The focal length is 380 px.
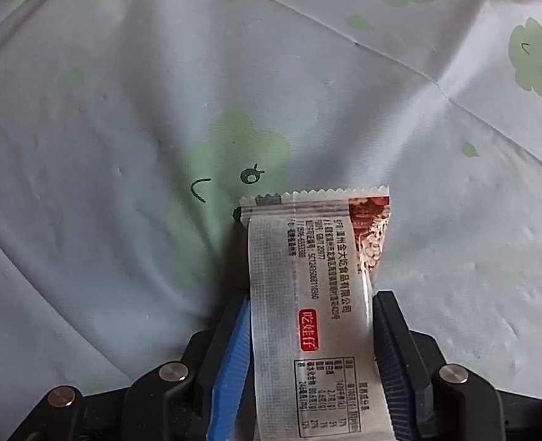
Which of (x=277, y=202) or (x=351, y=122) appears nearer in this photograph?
(x=277, y=202)

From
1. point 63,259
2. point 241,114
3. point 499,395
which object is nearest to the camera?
point 499,395

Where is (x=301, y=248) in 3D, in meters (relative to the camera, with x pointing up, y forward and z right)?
(-0.009, 0.120, 0.010)

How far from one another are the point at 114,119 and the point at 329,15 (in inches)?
4.40

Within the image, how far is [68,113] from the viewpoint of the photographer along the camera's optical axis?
0.472 ft

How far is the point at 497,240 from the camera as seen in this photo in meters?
0.13

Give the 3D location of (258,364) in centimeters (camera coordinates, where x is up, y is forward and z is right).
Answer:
(-4.4, 11.1, -0.4)

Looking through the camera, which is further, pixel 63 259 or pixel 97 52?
pixel 97 52

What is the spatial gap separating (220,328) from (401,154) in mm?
96

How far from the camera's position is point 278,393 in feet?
0.36

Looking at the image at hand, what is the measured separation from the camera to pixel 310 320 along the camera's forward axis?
0.11 metres

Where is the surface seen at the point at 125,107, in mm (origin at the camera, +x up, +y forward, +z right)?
(45, 145, -61)

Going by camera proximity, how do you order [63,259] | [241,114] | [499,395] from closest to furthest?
1. [499,395]
2. [63,259]
3. [241,114]

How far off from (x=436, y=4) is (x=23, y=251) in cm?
23.4

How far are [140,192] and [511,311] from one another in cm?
14.7

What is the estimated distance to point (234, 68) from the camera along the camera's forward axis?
15.3 centimetres

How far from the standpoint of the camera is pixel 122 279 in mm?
124

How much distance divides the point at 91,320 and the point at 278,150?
92 millimetres

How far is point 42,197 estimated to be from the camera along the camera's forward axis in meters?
0.13

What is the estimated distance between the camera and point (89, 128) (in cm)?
14.2

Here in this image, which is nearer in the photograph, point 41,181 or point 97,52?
point 41,181

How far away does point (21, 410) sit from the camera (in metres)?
0.11

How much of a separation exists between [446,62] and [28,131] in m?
0.20
